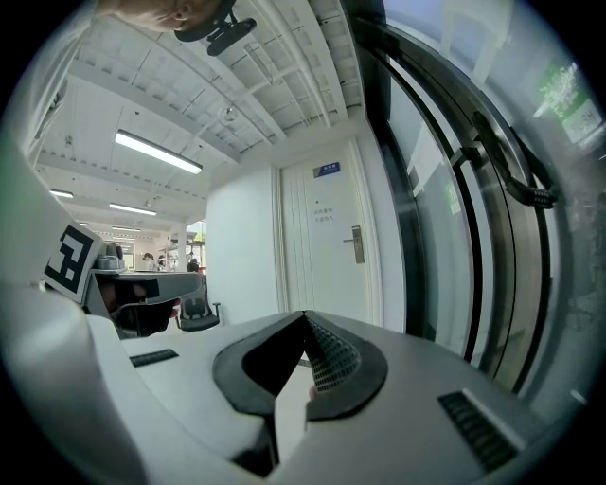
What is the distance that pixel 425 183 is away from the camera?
674 millimetres

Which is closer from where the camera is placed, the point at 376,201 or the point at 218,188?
the point at 376,201

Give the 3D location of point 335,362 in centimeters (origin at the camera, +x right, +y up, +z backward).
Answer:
(1.8, -7.0, -6.6)

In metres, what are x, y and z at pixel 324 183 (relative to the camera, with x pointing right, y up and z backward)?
(0.215, 0.586, -1.404)

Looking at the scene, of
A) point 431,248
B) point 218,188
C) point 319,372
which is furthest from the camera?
point 218,188

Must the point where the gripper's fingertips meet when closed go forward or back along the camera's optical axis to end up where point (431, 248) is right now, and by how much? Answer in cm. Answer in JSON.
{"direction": "forward", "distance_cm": 62.1}

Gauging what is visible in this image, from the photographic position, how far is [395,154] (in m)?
1.027

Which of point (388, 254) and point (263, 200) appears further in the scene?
point (263, 200)

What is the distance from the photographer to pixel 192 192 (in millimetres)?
2879

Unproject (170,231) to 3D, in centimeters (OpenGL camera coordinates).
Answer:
(-389.0, 25.5, -331.8)

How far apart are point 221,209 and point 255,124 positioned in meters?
1.299

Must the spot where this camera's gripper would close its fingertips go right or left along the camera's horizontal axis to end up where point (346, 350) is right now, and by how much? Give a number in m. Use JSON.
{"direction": "right", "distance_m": 0.029}

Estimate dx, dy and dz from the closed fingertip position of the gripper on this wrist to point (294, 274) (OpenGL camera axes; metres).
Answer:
(-0.090, -0.301, -1.357)

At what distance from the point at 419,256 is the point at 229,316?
2.323 meters

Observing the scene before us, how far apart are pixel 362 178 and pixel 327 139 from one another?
0.648 metres

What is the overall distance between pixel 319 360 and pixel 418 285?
4.012 feet

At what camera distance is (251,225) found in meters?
1.700

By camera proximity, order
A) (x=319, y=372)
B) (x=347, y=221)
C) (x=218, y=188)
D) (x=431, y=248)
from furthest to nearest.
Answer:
(x=218, y=188), (x=347, y=221), (x=431, y=248), (x=319, y=372)

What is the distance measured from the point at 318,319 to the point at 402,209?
123.1 centimetres

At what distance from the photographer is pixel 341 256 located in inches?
50.31

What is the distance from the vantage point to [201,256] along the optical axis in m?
2.985

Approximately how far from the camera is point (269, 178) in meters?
1.657

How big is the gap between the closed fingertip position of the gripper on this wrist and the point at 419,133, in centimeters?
102.3

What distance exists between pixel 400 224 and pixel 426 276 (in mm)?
434

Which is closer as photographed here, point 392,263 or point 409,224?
point 409,224

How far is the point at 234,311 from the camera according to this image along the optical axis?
68.03 inches

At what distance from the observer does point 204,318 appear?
1.641 m
